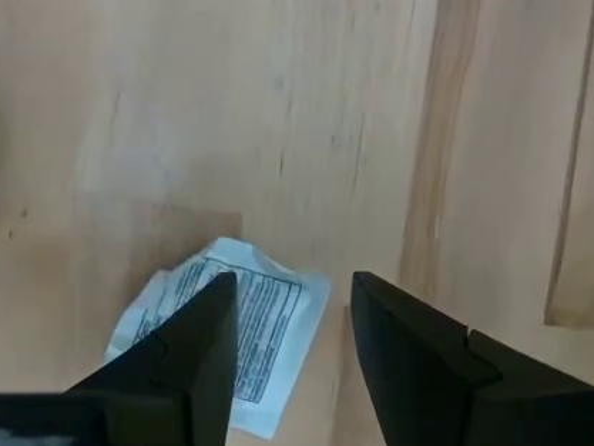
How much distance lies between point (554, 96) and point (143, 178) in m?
0.114

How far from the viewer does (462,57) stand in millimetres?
128

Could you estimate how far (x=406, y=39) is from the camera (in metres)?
0.126

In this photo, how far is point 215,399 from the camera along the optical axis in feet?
0.254

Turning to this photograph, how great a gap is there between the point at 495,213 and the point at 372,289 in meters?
0.054

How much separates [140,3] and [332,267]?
84mm

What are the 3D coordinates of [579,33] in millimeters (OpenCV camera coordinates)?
(77, -52, 133)

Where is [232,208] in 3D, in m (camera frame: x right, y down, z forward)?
(-0.017, -0.004, 0.121)

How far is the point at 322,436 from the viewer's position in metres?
0.128

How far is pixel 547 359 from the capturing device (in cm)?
13.6

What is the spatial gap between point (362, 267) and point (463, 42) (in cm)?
6.7

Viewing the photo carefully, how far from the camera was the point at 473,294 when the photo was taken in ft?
0.434

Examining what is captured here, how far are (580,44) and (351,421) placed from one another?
121mm

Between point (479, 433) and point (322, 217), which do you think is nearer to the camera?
point (479, 433)

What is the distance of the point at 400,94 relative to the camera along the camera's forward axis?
12.6 cm

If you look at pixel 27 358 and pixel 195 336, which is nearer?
pixel 195 336

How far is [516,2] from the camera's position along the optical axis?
13.0cm

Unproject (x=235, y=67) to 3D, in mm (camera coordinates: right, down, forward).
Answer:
(-16, -40, 119)

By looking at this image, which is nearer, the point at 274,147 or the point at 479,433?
the point at 479,433

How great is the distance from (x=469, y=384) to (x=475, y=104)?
0.089m

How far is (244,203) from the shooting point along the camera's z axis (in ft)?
0.399
